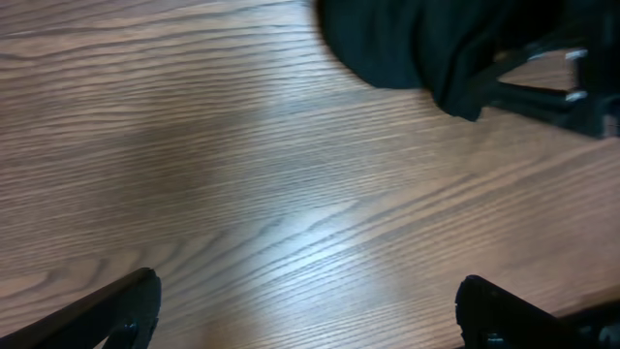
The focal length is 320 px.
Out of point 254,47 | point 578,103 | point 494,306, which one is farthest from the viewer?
point 254,47

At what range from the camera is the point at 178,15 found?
0.21 meters

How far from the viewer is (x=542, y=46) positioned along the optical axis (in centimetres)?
16.8

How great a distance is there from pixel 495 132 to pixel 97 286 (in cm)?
36.0

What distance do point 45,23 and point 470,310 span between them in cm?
27.2

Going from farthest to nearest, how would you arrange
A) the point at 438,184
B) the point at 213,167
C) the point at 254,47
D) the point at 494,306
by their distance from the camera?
the point at 438,184 → the point at 213,167 → the point at 254,47 → the point at 494,306

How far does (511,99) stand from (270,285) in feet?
0.77

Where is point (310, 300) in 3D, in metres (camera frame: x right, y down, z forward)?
(-0.001, 0.117, 0.295)

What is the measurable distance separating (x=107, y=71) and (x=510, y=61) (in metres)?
0.26

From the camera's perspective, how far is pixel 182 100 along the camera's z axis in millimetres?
223

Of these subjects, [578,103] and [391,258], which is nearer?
[578,103]

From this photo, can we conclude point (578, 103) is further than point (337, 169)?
No

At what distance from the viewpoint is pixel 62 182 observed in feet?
0.74

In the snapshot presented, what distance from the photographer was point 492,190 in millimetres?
293

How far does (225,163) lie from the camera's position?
9.52 inches

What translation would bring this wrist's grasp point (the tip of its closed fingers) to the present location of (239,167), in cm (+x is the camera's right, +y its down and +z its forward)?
(-5.4, -4.0, 14.9)

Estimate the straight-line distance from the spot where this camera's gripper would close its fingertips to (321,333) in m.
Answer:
0.25

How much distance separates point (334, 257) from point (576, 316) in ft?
1.02

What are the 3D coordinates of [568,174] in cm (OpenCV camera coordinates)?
(25.0, -0.1, 30.3)

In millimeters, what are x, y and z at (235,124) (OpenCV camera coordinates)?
(-56, -38, 234)

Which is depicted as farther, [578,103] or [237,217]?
[237,217]

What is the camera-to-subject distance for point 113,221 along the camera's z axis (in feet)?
0.79

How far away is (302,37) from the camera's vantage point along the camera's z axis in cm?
22.4

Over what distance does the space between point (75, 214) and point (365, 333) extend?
0.922 feet

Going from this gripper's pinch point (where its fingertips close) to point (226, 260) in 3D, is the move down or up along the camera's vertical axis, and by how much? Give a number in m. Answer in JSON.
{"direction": "down", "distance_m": 0.038}

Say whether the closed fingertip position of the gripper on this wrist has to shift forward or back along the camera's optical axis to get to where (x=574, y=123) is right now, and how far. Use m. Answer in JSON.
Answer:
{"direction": "forward", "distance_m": 0.071}

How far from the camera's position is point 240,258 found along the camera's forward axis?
10.59 inches
